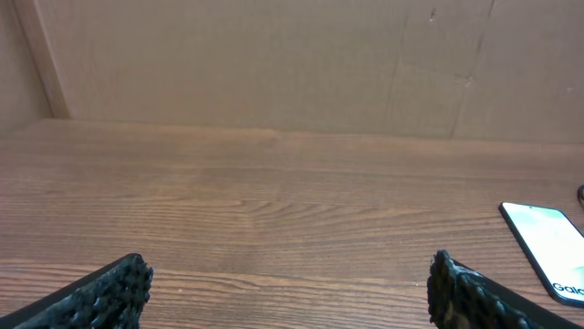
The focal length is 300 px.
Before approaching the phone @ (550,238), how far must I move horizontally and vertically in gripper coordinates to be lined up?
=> Right by 30.8 cm, down by 16.1 cm
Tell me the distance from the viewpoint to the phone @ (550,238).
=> 35.1 cm
